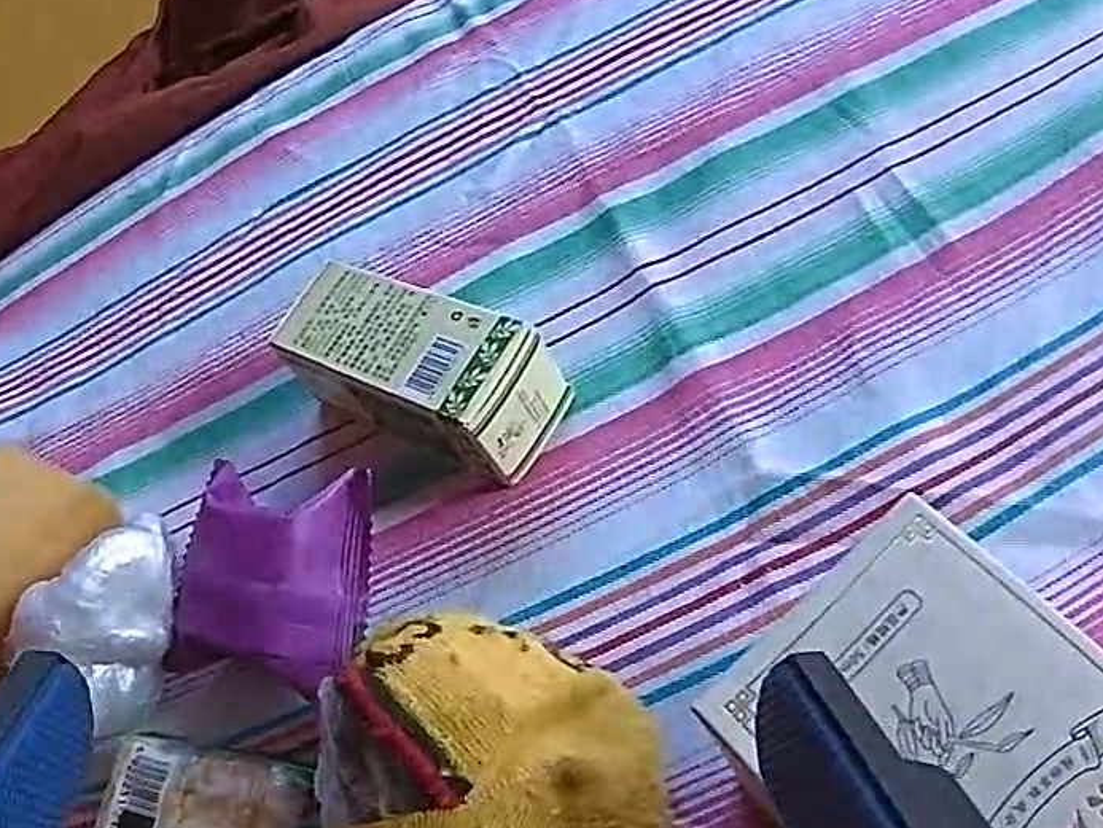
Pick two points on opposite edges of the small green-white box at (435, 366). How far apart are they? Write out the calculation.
Physical span ≈ 7.6 cm
Edges: (297, 302), (556, 423)
Span in pixels = sqrt((556 - 297)^2 + (423 - 302)^2) = 286 px
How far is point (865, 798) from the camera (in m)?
0.082
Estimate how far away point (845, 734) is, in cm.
9.1
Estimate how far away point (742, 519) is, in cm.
20.6
